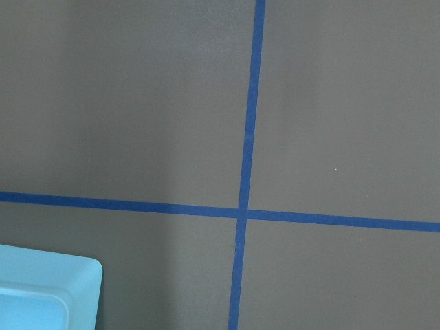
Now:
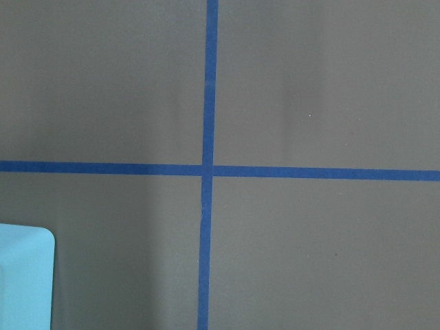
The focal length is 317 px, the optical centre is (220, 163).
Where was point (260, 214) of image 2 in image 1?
[287, 256]
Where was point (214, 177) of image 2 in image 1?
[248, 220]
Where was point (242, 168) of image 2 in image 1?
[273, 213]
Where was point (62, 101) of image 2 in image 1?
[119, 146]
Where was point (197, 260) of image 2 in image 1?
[229, 295]
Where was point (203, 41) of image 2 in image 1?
[245, 101]
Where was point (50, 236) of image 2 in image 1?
[100, 266]
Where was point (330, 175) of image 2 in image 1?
[352, 223]
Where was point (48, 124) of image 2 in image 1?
[105, 166]
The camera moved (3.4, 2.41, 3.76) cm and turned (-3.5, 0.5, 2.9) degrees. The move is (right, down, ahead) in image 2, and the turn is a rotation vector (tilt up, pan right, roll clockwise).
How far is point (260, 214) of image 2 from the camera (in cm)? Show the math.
Match in image 1: (287, 256)
Lens distortion: small
Without the rotation = (287, 256) rotated by (3.5, -0.5, -2.9) degrees = (287, 232)
Parallax in x = 287 − 260 = 27 px
Pixels from centre = 287 − 220 = 67 px
Depth = (focal length × move right − pixels from centre × move ahead) ÷ parallax = (317 × 3.4 − 67 × 3.76) ÷ 27 = (1077.8 − 251.92) ÷ 27 = 825.88 ÷ 27 = 30.6 cm
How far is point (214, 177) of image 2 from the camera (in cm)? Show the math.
Match in image 1: (248, 220)
Lens distortion: small
Without the rotation = (248, 220) rotated by (3.5, -0.5, -2.9) degrees = (247, 199)
Parallax in x = 247 − 214 = 33 px
Pixels from centre = 247 − 220 = 27 px
Depth = (focal length × move right − pixels from centre × move ahead) ÷ parallax = (317 × 3.4 − 27 × 3.76) ÷ 33 = (1077.8 − 101.52) ÷ 33 = 976.28 ÷ 33 = 29.6 cm
